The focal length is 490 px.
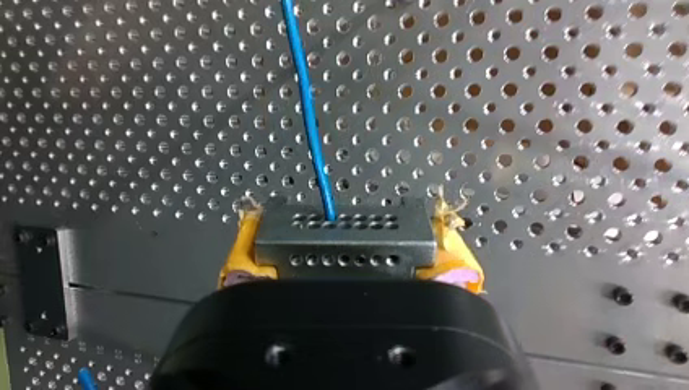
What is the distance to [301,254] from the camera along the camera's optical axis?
0.118 metres

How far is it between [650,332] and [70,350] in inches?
18.66

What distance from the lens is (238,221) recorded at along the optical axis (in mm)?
378

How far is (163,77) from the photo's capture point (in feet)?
1.244

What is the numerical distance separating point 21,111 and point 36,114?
0.057 ft

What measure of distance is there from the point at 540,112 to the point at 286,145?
6.71 inches

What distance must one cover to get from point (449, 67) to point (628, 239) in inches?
5.83

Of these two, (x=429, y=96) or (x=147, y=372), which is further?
(x=147, y=372)

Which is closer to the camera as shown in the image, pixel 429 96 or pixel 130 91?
pixel 429 96

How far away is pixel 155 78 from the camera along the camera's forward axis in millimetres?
382

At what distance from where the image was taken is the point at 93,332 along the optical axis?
17.58 inches

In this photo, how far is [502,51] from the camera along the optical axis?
295mm

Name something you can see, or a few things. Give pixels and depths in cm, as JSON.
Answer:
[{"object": "perforated table", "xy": [528, 122], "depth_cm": 29.7}, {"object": "grey connector", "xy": [342, 228], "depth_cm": 12.2}]

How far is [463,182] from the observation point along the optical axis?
0.316m

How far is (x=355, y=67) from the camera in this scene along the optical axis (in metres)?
0.327

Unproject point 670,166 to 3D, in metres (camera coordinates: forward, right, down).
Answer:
(0.276, 0.182, -0.024)

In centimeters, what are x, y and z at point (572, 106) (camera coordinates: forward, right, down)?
(28.8, 13.3, -6.0)

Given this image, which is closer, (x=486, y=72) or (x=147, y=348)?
(x=486, y=72)
